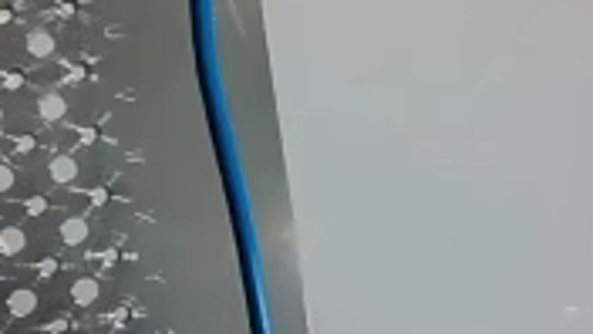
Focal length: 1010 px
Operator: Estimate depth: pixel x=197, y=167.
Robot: 33.6 centimeters
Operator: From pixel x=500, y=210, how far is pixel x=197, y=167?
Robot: 11.5 centimeters
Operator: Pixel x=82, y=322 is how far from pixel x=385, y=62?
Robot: 13.7 centimeters
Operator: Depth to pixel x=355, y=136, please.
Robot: 35.8 centimeters
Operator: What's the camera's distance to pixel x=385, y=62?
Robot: 36.1 centimeters
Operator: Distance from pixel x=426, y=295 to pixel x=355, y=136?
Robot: 6.3 centimeters
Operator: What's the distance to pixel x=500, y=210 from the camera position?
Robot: 37.2 centimeters
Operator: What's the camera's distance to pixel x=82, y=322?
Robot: 32.4 centimeters
